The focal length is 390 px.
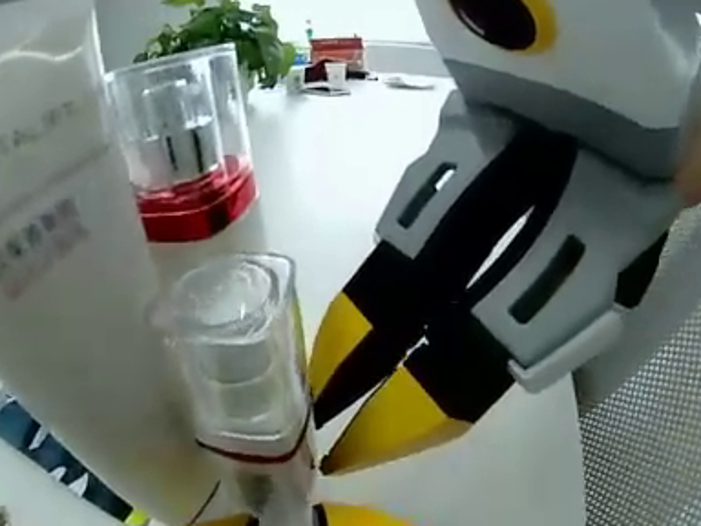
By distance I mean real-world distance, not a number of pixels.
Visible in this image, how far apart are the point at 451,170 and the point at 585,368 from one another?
171mm

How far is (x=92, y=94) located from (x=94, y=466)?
0.292 ft

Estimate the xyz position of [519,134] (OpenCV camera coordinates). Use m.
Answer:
(0.052, -0.040, 0.105)

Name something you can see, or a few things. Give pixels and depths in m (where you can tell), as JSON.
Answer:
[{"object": "blue packet", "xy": [57, 452]}, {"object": "clear cap", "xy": [230, 349]}, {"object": "tube", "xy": [20, 223], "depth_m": 0.047}, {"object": "potted plant", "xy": [221, 30], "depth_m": 0.723}]

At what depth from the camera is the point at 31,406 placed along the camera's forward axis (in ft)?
0.177

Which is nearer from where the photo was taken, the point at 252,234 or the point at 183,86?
the point at 183,86

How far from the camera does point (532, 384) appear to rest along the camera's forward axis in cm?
8.3

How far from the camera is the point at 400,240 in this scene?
121mm

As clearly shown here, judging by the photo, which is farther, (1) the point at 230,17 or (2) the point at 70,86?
(1) the point at 230,17

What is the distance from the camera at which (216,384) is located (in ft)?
0.220

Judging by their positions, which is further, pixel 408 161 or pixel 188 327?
pixel 408 161

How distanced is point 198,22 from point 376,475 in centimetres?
92.2

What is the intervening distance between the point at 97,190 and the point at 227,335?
40mm

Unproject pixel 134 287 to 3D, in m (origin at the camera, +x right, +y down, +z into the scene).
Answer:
(-0.047, 0.004, 0.074)

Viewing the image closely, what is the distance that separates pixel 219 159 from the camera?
0.103 metres

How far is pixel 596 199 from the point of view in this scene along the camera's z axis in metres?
0.084

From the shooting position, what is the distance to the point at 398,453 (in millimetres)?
97

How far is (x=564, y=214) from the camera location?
0.294ft
